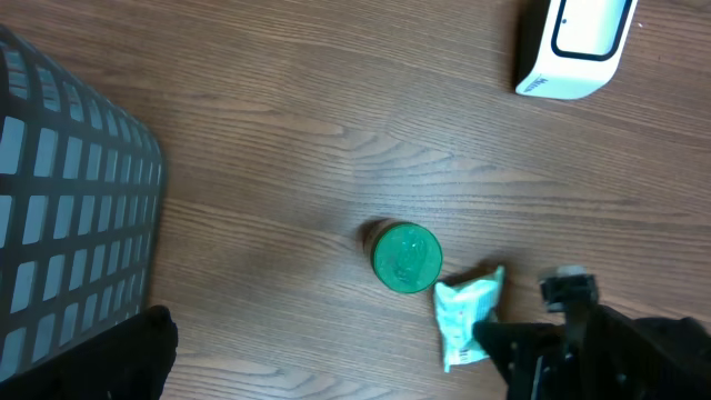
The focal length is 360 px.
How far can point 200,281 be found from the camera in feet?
1.322

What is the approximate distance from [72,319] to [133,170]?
119 millimetres

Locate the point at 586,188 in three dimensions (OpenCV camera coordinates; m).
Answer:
(0.279, -0.016, 0.438)

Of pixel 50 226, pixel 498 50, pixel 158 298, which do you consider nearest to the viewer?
pixel 50 226

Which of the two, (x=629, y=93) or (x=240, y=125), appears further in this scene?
(x=629, y=93)

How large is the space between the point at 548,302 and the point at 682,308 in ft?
0.892

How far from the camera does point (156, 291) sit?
1.311 ft

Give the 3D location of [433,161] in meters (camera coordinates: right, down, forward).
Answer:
(0.089, -0.046, 0.423)

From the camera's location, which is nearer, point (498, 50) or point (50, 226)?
point (50, 226)

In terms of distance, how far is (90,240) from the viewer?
0.243 metres

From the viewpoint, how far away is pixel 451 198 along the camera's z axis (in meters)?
0.425

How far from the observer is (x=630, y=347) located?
0.077m

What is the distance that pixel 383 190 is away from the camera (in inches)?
16.48

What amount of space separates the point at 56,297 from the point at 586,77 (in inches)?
19.27

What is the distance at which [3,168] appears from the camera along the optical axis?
6.44 inches

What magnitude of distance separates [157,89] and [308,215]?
0.720ft

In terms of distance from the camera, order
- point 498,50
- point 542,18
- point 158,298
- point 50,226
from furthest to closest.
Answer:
point 498,50
point 158,298
point 542,18
point 50,226

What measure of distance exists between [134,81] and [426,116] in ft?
1.086

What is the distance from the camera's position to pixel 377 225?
41.6 cm

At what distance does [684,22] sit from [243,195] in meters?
0.582

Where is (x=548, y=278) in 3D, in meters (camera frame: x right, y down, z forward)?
(0.172, 0.070, 0.324)

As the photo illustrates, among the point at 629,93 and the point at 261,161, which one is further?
the point at 629,93

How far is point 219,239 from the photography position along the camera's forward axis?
0.405m
